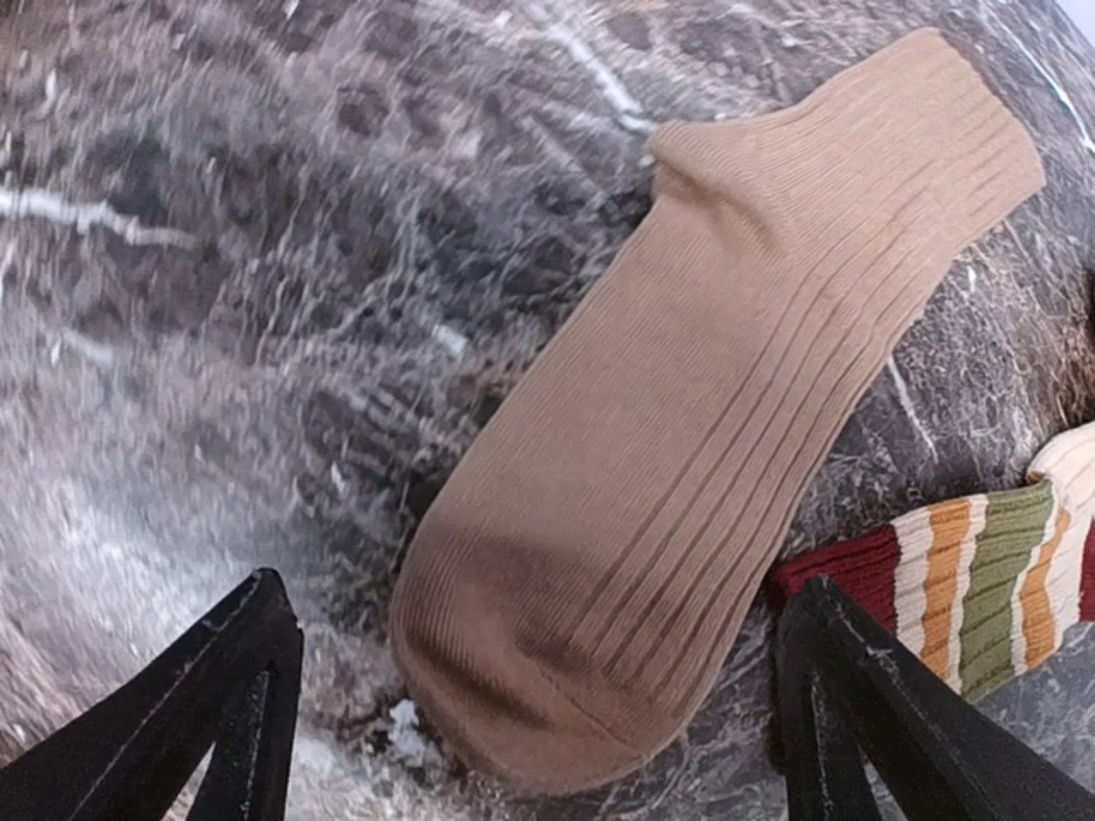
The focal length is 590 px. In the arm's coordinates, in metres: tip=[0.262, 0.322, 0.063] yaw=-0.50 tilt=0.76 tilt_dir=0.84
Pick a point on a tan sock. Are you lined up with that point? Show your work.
Tan sock: at (591, 555)
Going straight down, the gripper lands at: (497, 576)
Error right in the image ≈ 0.023 m
Error up in the image ≈ 0.004 m
Image right, in the arm's axes = (cos(yaw), sin(yaw)) = (cos(-0.50), sin(-0.50)) = (0.878, -0.479)
Image up, in the arm's axes = (-sin(yaw), cos(yaw)) = (0.479, 0.878)
Move = error right · image right + error up · image up = 0.023 · (0.878, -0.479) + 0.004 · (0.479, 0.878) = (0.022, -0.008) m
Target = tip + move = (0.262, 0.322) + (0.022, -0.008) = (0.284, 0.314) m
Distance to move = √(0.022² + (-0.008)²) = 0.023 m
Lined up (within 0.02 m)? 0.023 ≥ 0.02, so no
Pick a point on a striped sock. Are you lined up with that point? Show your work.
Striped sock: at (970, 577)
Going straight down, the gripper lands at: (497, 576)
Error right in the image ≈ 0.148 m
Error up in the image ≈ -0.014 m
Image right, in the arm's axes = (cos(yaw), sin(yaw)) = (cos(-0.50), sin(-0.50)) = (0.878, -0.479)
Image up, in the arm's axes = (-sin(yaw), cos(yaw)) = (0.479, 0.878)
Move = error right · image right + error up · image up = 0.148 · (0.878, -0.479) + (-0.014) · (0.479, 0.878) = (0.123, -0.083) m
Target = tip + move = (0.262, 0.322) + (0.123, -0.083) = (0.385, 0.239) m
Distance to move = √(0.123² + (-0.083)²) = 0.148 m
Lined up (within 0.02 m)? 0.148 ≥ 0.02, so no
